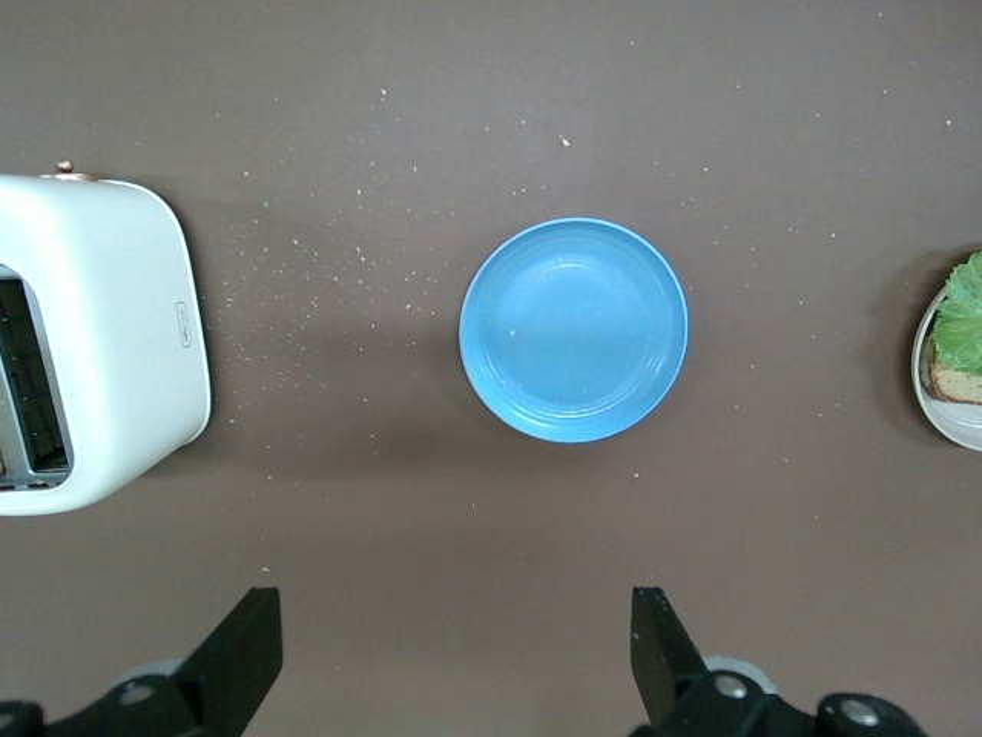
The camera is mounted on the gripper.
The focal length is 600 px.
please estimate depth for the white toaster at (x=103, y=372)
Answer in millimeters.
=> ~387 mm
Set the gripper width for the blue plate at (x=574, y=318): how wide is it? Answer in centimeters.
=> ~19.7 cm
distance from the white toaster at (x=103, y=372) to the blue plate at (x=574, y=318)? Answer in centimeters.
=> ~35.9 cm
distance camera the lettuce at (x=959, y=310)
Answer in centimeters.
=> ~50.2 cm
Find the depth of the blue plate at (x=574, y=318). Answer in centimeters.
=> ~52.7 cm
